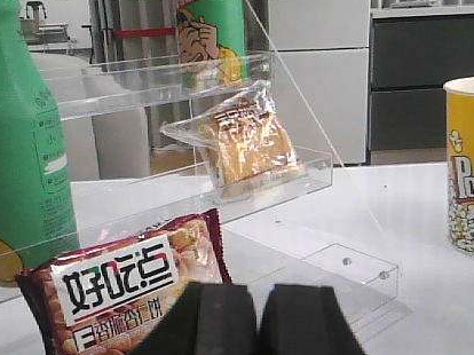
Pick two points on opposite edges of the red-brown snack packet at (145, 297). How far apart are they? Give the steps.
True size ≈ 13.1 cm
Edges: (41, 333), (226, 270)
Apparent size = sqrt((226 - 41)^2 + (333 - 270)^2) = 195 px
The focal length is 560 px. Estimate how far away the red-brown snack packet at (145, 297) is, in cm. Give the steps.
Depth = focal length * true size / apparent size = 560 * 13.1 / 195 = 37.6 cm
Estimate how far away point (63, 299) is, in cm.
33.5
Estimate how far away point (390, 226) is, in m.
0.696
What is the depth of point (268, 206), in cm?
49.8
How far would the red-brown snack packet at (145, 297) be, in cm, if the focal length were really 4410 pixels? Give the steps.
Depth = focal length * true size / apparent size = 4410 * 13.1 / 195 = 296.3 cm
